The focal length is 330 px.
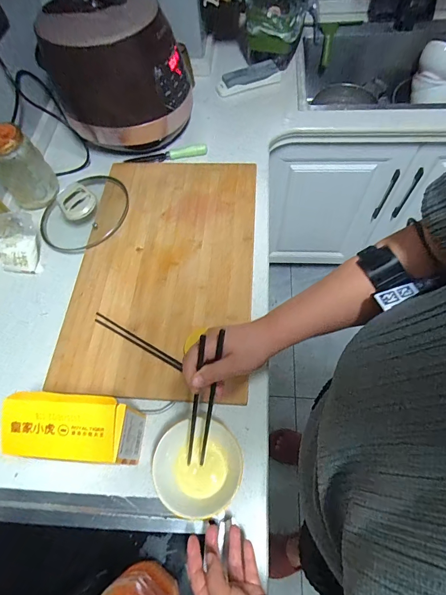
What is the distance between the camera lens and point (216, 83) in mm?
979

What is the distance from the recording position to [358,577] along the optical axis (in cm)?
23.6

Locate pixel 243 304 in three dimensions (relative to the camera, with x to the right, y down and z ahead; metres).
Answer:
(0.038, 0.013, 0.628)

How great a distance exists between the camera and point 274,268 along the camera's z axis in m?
1.553

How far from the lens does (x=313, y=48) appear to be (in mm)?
1090

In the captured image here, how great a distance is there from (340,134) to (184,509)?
2.967 ft

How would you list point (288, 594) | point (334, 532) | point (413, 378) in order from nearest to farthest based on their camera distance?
point (413, 378)
point (334, 532)
point (288, 594)

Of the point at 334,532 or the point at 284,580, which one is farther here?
the point at 284,580

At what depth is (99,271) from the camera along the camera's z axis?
66.6 cm

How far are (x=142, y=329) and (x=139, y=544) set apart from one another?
1.058 feet

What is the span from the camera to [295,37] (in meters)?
0.908

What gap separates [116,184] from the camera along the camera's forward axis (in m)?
0.765

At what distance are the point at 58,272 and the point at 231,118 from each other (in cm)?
64.1

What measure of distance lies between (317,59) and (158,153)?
69.6 cm

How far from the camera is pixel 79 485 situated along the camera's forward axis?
526 mm

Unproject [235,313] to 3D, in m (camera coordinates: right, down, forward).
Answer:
(0.022, 0.029, 0.612)

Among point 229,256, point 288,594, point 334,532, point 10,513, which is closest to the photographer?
point 334,532

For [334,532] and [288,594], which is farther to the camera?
[288,594]

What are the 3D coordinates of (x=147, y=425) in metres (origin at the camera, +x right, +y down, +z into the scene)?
(-0.125, 0.212, 0.555)

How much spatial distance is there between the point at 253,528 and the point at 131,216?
24.52 inches

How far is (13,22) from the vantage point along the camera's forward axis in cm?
77.9

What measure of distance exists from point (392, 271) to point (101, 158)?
770 mm

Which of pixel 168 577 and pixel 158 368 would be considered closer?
pixel 168 577
